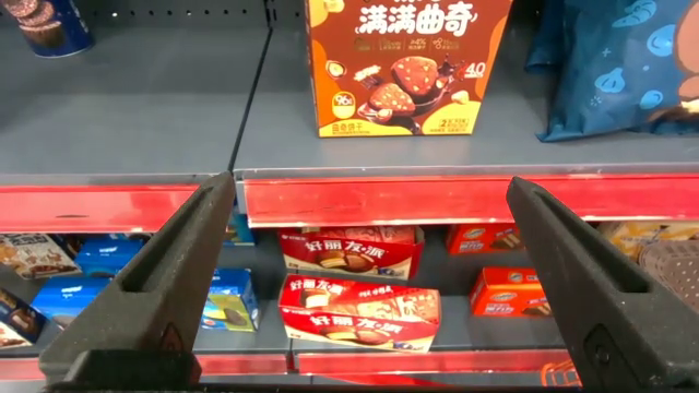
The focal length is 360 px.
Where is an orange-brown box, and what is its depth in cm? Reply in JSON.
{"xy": [404, 52], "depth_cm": 25.6}
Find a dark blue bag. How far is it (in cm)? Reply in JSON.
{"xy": [629, 76], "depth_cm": 26.4}
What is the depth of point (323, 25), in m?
0.241
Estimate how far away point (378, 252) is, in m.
0.617
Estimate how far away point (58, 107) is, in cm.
35.8
